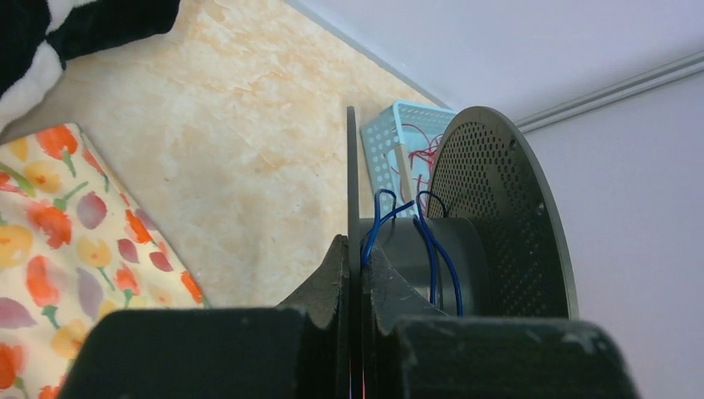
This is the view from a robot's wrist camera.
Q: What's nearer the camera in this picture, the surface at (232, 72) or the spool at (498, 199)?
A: The spool at (498, 199).
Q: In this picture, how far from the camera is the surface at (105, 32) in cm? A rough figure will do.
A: About 30 cm.
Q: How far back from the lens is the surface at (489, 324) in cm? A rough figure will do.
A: About 3 cm.
